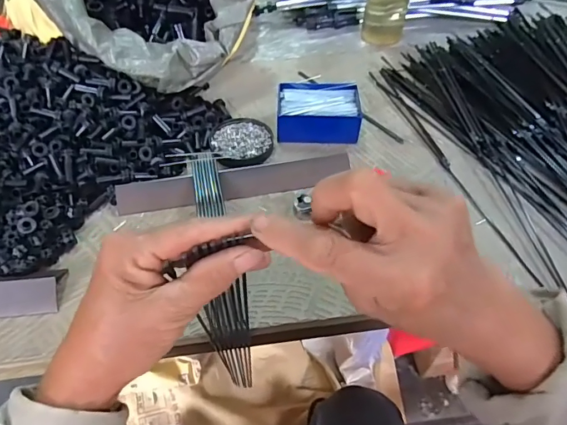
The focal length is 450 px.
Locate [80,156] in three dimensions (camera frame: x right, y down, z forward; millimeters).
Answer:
(-250, -68, 525)

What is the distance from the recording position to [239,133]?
0.608m

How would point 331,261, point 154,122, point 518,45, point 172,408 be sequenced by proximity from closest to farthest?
point 331,261, point 154,122, point 518,45, point 172,408

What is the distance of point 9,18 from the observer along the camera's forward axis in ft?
2.286

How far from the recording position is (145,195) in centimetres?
52.0

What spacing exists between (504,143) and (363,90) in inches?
8.35

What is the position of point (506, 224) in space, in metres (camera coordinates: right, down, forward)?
(0.244, 0.012, 0.524)

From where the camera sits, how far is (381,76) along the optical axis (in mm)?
721

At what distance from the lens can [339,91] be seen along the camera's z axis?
2.077 feet

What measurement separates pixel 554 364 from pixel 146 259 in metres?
0.227

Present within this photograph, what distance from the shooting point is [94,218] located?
0.515m

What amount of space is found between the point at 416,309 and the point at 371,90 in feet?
1.810

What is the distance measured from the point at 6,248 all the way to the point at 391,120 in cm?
52.1

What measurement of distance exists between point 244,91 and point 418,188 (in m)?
0.509

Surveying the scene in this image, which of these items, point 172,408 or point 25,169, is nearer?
point 25,169

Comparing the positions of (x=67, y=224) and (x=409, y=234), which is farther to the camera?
(x=67, y=224)

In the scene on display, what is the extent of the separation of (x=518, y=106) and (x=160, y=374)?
0.892 meters

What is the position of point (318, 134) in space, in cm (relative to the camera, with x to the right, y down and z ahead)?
(4.7, -10.6, 60.4)

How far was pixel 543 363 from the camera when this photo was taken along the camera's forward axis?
0.267 meters

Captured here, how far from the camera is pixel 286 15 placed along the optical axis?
86.7 centimetres

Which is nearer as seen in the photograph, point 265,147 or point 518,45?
point 265,147

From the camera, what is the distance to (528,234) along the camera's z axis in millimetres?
515

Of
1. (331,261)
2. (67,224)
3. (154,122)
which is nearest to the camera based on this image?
(331,261)
